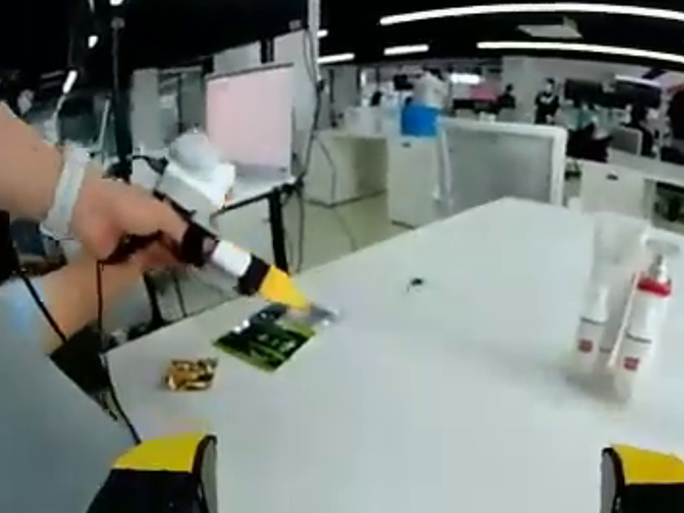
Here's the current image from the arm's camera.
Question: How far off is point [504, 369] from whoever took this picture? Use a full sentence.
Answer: The estimated depth of point [504, 369] from the camera is 415 mm.

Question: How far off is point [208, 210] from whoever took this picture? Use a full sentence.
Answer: The estimated depth of point [208, 210] from the camera is 362 mm.

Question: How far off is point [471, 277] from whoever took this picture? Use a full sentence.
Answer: The estimated depth of point [471, 277] from the camera is 648 mm.

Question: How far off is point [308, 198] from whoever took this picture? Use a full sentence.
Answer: The estimated depth of point [308, 198] from the camera is 4162 mm.

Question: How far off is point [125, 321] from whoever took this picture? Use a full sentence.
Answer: The estimated depth of point [125, 321] from the camera is 1678 mm.

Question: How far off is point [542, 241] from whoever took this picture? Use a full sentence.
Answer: The estimated depth of point [542, 241] from the camera is 802 mm.

